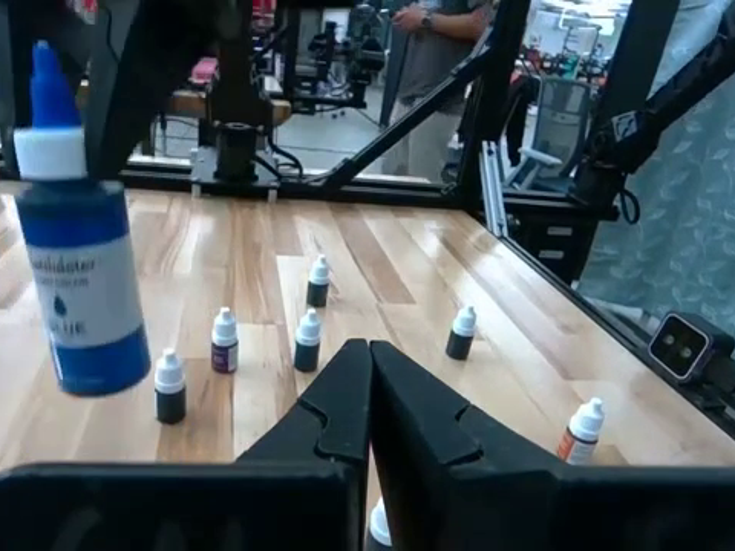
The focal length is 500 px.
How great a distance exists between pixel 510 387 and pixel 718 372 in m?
0.167

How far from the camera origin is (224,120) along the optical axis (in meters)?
0.650

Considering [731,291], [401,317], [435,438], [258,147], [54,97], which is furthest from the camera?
[731,291]

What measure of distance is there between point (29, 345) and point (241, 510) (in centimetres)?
39.0

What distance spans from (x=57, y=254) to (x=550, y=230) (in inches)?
32.03

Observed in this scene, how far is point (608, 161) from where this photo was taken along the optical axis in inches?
32.92

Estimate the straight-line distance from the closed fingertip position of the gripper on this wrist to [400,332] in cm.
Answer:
33.5

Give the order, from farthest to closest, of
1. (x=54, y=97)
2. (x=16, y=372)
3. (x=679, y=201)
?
(x=679, y=201)
(x=16, y=372)
(x=54, y=97)

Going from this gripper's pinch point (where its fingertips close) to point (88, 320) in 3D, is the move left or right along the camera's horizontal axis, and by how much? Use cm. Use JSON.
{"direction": "left", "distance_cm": 10.0}

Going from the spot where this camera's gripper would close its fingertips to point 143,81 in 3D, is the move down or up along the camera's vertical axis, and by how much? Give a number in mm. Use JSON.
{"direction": "up", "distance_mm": 86}

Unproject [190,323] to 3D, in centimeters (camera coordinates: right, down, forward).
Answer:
(-14.7, 4.0, 40.1)

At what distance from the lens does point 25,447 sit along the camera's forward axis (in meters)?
0.264

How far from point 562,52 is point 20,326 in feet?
12.196

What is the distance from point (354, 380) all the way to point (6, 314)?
1.320 ft

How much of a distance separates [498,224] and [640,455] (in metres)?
0.416

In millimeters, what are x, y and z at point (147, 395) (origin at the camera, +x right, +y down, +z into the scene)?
(-147, 80, 319)

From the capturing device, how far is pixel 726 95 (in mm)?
1699

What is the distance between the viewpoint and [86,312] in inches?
6.51

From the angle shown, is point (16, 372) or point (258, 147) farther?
point (258, 147)

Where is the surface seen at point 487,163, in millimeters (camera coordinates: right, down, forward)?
(181, -171, 770)

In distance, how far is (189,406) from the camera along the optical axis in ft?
1.041

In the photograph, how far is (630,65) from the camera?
1195 mm

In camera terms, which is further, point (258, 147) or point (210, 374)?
point (258, 147)

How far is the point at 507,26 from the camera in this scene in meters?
0.711

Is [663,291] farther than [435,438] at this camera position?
Yes

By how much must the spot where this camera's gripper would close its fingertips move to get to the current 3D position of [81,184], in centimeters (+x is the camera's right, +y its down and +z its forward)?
(-9.5, -5.0, 4.5)

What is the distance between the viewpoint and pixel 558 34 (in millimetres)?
3394
